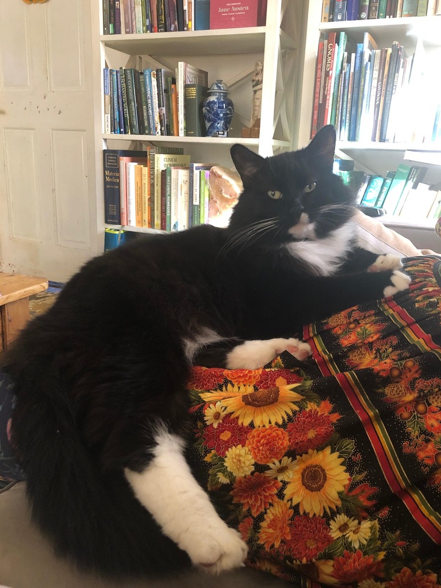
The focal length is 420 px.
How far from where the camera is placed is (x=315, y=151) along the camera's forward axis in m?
1.26

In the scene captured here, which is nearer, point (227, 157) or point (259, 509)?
point (259, 509)

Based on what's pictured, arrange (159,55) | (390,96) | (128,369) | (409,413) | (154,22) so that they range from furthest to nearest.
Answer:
(159,55) > (154,22) > (390,96) > (128,369) > (409,413)

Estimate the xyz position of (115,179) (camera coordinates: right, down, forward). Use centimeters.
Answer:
(-65, -71, 257)

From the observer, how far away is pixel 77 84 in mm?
2932

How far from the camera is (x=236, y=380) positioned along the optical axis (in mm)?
786

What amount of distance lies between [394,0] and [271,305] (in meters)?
1.65

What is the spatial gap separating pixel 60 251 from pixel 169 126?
1.48 meters

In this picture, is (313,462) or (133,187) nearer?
(313,462)

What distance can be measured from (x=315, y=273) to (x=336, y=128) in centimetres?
115

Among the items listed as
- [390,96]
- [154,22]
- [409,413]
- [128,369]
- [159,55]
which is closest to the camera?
[409,413]

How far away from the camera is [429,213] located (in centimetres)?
196

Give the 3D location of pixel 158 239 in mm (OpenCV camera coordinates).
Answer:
(-183, -162, 1228)

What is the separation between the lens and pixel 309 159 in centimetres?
125

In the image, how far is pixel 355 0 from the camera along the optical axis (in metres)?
1.85

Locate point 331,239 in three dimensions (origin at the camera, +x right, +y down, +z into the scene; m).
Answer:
(0.32, -0.16, 1.21)

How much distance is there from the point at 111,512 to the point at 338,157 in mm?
2061

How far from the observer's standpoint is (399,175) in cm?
202

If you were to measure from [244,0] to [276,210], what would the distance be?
4.76 feet

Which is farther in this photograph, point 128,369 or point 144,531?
point 128,369

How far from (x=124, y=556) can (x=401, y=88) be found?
2052 mm

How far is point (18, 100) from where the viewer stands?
3185 mm

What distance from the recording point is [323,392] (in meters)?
0.69
